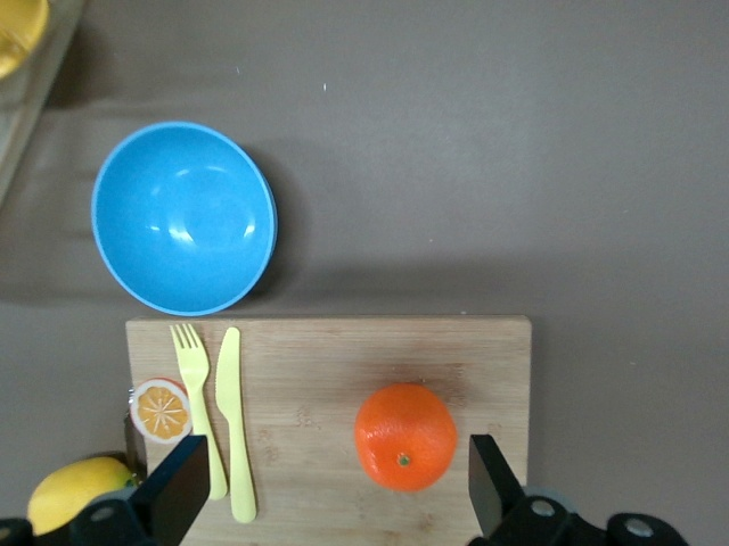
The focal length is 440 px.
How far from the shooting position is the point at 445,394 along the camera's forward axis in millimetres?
351

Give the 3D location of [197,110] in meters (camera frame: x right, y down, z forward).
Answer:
(-0.136, -0.134, 0.351)

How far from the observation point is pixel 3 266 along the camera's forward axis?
1.281 ft

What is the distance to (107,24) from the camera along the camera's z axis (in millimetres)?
348

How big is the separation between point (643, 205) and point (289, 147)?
0.271 meters

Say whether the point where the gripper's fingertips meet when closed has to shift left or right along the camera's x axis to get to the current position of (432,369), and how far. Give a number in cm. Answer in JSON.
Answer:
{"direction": "right", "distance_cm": 6.1}

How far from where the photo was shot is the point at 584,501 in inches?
14.30

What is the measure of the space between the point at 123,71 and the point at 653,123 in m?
0.409

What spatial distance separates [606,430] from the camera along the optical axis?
35.3cm

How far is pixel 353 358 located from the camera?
35.4 cm

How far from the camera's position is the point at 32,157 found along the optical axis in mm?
372

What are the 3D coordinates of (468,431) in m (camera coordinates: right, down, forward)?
(0.081, 0.124, 0.354)

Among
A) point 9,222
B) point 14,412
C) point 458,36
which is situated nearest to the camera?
point 458,36

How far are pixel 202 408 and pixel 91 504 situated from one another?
0.276 m

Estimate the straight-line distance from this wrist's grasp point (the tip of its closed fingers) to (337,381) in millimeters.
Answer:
196

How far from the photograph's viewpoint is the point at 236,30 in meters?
0.339

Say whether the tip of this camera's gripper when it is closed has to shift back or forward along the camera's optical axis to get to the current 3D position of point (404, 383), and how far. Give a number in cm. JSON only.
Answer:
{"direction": "forward", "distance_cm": 17.3}

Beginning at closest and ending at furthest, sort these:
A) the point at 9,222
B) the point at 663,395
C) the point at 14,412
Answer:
the point at 663,395, the point at 9,222, the point at 14,412

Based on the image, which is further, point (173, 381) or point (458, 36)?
point (173, 381)

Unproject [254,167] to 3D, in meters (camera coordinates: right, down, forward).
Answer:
(-0.076, -0.074, 0.294)

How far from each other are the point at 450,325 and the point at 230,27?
287mm

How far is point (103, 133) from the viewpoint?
0.362 m

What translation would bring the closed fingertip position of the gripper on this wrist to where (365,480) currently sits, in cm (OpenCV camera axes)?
(0.8, 10.9, 20.6)

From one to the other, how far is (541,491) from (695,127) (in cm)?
30.5

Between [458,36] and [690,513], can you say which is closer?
[458,36]

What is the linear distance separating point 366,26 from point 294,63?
60mm

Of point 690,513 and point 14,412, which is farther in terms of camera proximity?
point 14,412
